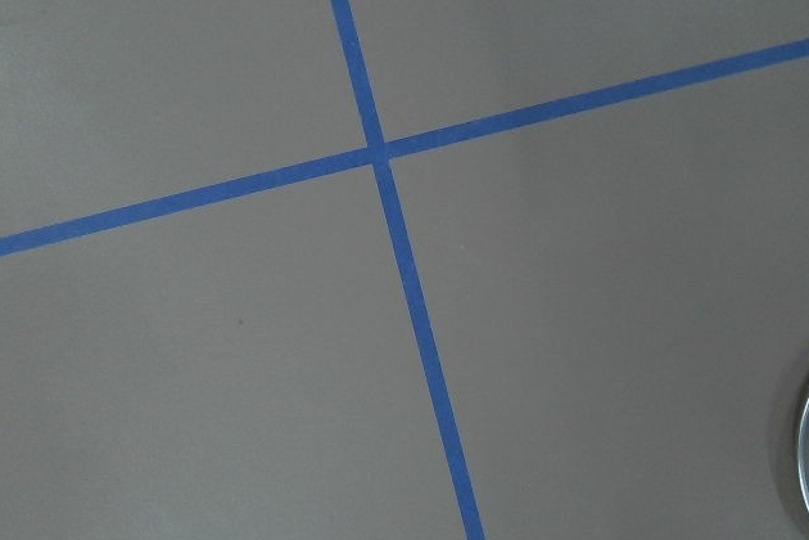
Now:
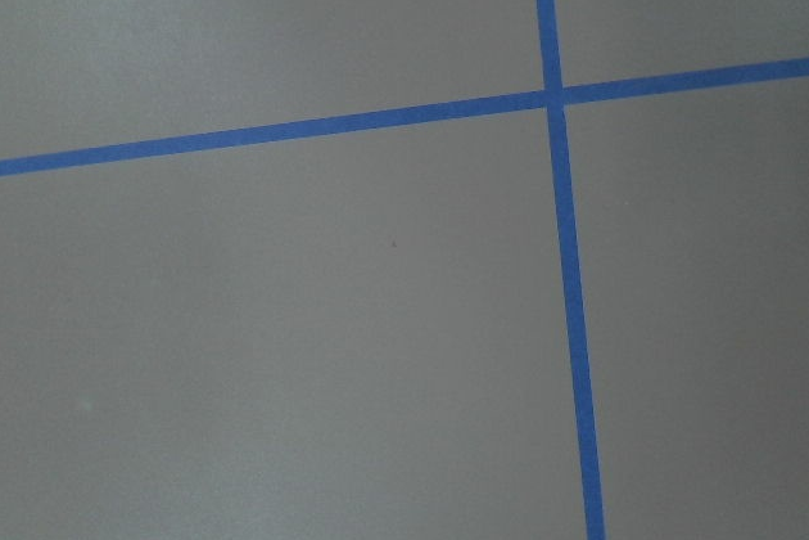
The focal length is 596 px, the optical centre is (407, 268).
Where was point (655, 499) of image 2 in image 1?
[535, 530]
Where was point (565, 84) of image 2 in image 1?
[387, 139]
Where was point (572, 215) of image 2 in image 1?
[413, 266]
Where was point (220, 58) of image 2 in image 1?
[23, 152]
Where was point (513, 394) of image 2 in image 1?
[383, 452]
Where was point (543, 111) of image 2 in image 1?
[370, 168]
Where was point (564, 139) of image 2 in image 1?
[394, 193]
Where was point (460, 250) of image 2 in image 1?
[309, 317]
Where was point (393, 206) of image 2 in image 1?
[233, 282]
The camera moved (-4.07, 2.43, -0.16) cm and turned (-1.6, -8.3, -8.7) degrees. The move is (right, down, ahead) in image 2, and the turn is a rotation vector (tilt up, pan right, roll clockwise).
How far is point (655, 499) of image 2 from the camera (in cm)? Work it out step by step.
Same point in image 1: (535, 530)
Lens distortion: small
Without the rotation = (535, 530) rotated by (1.6, 8.3, 8.7) degrees = (584, 543)
Disparity in x = 584 − 655 = -71 px
Pixels from centre = 584 − 407 = 177 px
Depth = (focal length × move right − pixels from centre × move ahead) / disparity = (596 × (-4.07) − 177 × (-0.16)) / (-71) = (-2425.72 − (-28.32)) / (-71) = -2397.4 / (-71) = 33.8 cm
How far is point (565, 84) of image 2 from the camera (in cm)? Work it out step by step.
Same point in image 1: (387, 139)
Lens distortion: small
Without the rotation = (387, 139) rotated by (1.6, 8.3, 8.7) degrees = (495, 125)
Disparity in x = 495 − 565 = -70 px
Pixels from centre = 495 − 407 = 88 px
Depth = (focal length × move right − pixels from centre × move ahead) / disparity = (596 × (-4.07) − 88 × (-0.16)) / (-70) = (-2425.72 − (-14.08)) / (-70) = -2411.64 / (-70) = 34.5 cm
